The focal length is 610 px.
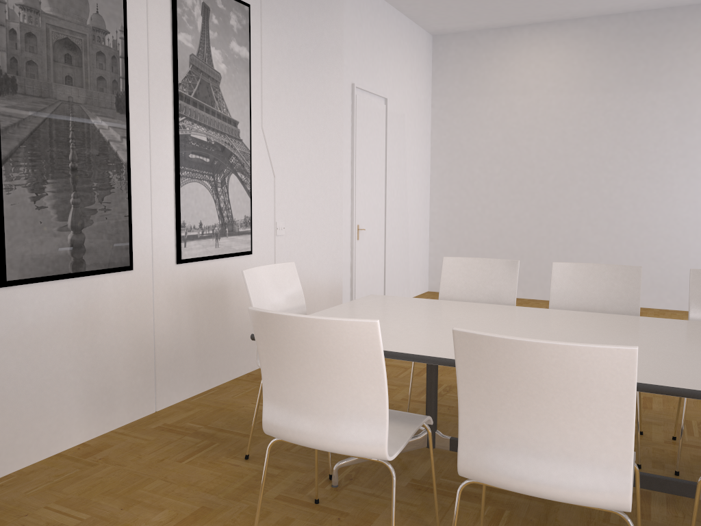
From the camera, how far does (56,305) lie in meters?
3.02

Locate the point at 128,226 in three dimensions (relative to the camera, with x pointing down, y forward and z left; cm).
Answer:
(-13, 339, 124)

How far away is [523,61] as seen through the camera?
305 inches

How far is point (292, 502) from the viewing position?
2.58 m

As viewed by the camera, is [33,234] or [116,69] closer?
[33,234]

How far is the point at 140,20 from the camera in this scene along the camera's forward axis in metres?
3.43

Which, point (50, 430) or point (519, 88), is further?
point (519, 88)

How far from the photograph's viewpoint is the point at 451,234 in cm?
833

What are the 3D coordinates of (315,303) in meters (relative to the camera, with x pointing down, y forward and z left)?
(0.46, 5.34, 0.31)

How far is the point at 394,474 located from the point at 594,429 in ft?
2.18

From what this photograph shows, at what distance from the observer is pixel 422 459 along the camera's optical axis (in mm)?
3016

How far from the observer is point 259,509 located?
216 cm

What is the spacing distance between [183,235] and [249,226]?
0.70 meters

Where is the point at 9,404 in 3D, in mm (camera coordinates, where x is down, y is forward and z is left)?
(715, 2816, 1583)

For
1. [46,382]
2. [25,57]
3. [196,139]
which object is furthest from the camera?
[196,139]

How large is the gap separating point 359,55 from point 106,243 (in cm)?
389

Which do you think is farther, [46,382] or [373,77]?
[373,77]

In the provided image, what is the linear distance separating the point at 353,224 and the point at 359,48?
182cm

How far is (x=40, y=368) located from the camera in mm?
2950

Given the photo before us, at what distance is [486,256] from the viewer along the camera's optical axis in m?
8.13

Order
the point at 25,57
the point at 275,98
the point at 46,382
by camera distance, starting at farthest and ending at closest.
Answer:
the point at 275,98
the point at 46,382
the point at 25,57

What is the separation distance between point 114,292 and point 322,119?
2625mm

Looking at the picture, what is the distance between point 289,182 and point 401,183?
9.27 feet
